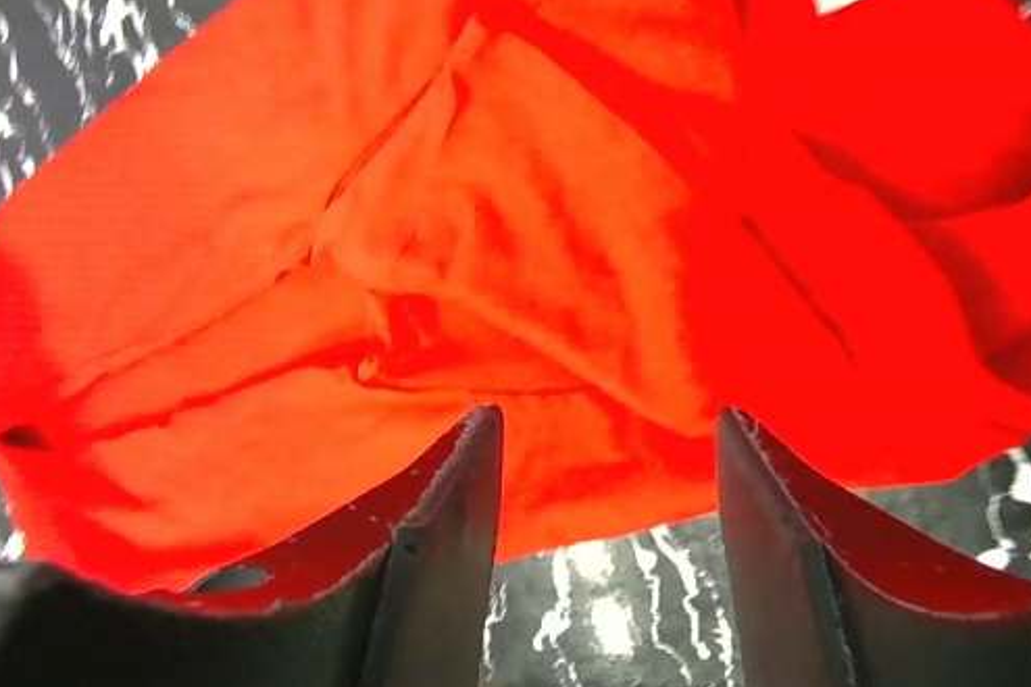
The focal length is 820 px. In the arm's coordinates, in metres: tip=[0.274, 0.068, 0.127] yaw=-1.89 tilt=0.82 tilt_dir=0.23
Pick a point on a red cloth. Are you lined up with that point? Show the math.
Red cloth: at (550, 157)
Spot straight below the gripper: (786, 326)
Offset right in the image: about -0.080 m
Offset up in the image: about 0.050 m
Image right, in the arm's axes = (cos(yaw), sin(yaw)) = (cos(-1.89), sin(-1.89)) = (-0.314, -0.949)
Image up, in the arm's axes = (-sin(yaw), cos(yaw)) = (0.949, -0.314)
Move = offset right * image right + offset up * image up = -0.080 * (-0.314, -0.949) + 0.050 * (0.949, -0.314) = (0.073, 0.060) m
New position = tip + move = (0.274, 0.068) + (0.073, 0.060) = (0.347, 0.128) m
Length of the move = sqrt(0.073^2 + 0.060^2) = 0.094 m
Lined up (within 0.02 m)? 0.094 >= 0.02, so no
